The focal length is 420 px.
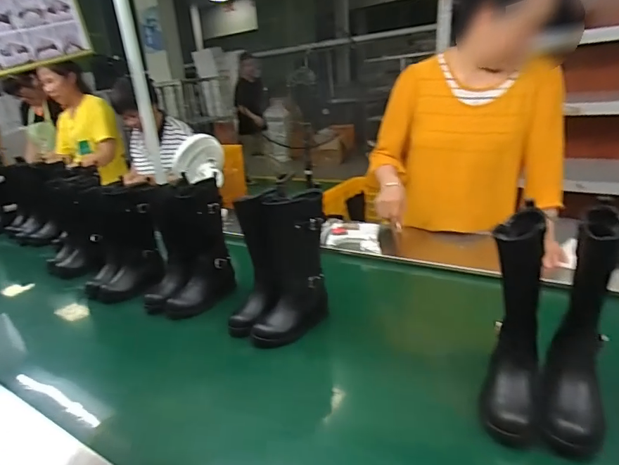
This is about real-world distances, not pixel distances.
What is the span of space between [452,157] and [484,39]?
0.968ft

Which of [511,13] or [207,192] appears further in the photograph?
[511,13]

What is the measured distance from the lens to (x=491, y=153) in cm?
119.9

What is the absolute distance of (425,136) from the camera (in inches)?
49.53

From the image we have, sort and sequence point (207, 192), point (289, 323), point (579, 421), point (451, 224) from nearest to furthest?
point (579, 421) < point (289, 323) < point (207, 192) < point (451, 224)

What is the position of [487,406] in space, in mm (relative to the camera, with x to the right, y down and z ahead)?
(270, 271, 668)

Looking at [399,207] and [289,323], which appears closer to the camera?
[289,323]

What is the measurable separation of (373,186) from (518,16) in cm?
52.5

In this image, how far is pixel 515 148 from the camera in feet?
3.889

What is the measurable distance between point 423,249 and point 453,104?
17.60 inches

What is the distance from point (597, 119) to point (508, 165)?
1353 mm

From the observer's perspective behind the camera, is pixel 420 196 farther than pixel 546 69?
Yes

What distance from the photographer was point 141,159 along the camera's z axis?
6.453ft

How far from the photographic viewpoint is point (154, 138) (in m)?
1.551

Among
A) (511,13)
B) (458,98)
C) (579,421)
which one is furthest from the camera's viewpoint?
(458,98)

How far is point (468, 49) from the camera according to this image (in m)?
1.161

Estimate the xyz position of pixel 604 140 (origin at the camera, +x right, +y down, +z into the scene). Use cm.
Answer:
(141.8, -43.9, 226.6)

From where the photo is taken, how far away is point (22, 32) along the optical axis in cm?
111.8

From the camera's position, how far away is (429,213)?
135.6cm

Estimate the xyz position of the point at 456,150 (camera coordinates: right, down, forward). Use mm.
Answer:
(398, -221, 1229)

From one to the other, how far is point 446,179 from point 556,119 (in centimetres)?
28.8

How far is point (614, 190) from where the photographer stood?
2140 millimetres

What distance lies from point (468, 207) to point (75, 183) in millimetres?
1189
